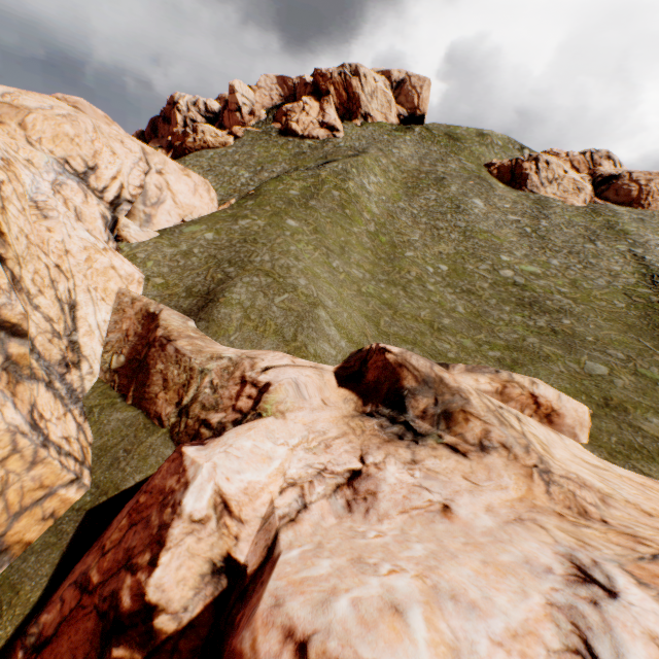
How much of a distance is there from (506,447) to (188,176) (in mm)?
33428

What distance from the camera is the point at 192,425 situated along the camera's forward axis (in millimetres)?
13188

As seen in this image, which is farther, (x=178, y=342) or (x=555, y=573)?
(x=178, y=342)

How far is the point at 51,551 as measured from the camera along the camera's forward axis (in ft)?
33.2

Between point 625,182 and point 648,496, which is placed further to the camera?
point 625,182

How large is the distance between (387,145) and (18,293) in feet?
204

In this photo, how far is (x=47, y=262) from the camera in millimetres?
14078

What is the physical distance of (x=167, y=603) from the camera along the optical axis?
688cm

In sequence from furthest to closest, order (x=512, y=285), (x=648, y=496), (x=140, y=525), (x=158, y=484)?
(x=512, y=285), (x=648, y=496), (x=158, y=484), (x=140, y=525)

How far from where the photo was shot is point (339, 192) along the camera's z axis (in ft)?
119

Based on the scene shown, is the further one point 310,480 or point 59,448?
point 59,448

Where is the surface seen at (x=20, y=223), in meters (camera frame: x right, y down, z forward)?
(-11.57, -3.95, 12.32)

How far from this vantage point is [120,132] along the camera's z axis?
26.1 m

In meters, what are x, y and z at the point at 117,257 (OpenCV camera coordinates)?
(-12.67, -4.29, 19.73)

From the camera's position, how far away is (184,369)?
14.7 meters

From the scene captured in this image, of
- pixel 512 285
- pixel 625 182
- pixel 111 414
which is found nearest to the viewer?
pixel 111 414

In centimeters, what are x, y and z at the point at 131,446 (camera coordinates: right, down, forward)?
(-787, 464, 1309)

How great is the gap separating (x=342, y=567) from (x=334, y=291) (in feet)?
57.5

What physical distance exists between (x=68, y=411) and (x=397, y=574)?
42.8ft

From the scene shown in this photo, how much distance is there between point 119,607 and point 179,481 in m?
2.64

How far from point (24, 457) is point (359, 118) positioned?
7696cm

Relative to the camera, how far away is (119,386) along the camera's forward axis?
610 inches

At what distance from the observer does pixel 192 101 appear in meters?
74.4
